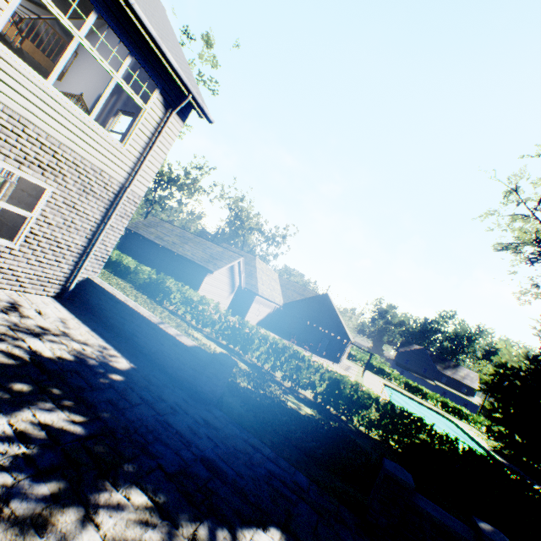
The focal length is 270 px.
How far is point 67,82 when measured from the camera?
36.8 ft

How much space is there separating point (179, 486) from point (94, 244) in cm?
646

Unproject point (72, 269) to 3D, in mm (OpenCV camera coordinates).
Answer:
(-5316, -34, 7254)

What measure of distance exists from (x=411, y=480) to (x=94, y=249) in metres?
8.63

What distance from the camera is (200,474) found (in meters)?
3.65

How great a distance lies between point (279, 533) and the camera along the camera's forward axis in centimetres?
334

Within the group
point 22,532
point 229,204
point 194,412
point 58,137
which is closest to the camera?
point 22,532

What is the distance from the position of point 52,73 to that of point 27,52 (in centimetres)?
802

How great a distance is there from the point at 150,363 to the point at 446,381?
3583 inches

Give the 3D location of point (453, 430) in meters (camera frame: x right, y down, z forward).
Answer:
(23.95, 20.97, 35.41)

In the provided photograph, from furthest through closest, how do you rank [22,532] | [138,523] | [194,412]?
[194,412] → [138,523] → [22,532]

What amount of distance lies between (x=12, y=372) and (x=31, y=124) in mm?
4869

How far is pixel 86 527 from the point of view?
2.39 meters

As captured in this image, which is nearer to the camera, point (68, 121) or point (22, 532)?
point (22, 532)

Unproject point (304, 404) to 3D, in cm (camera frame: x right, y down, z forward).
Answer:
(152, 596, 1203)

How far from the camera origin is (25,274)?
6398 mm

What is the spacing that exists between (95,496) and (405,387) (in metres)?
54.4

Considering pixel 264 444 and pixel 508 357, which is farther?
pixel 508 357

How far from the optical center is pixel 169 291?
17.4m

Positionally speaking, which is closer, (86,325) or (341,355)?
(86,325)

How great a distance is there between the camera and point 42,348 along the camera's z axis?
15.3 ft

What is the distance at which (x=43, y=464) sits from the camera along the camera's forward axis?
274cm

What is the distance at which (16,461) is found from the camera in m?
2.64
